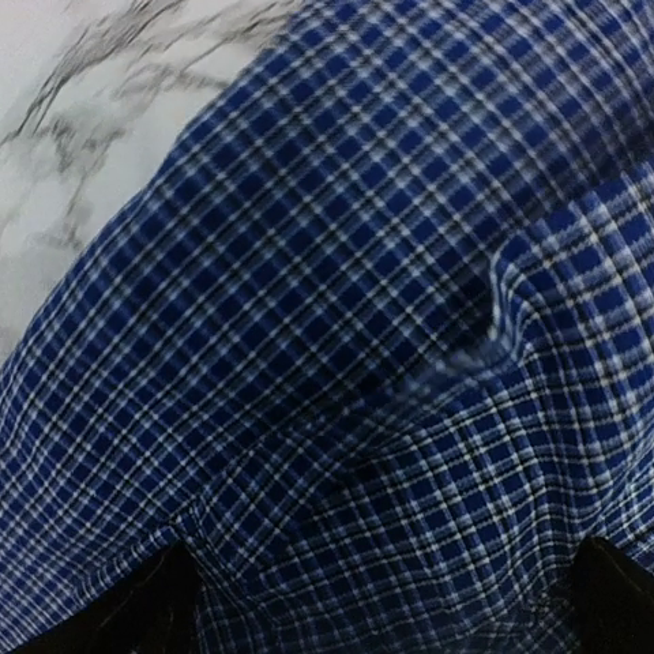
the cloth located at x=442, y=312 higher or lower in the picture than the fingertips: Higher
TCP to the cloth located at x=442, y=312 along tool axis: 1.3cm
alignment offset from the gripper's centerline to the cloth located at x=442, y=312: Right: 1.0cm, up: 5.7cm
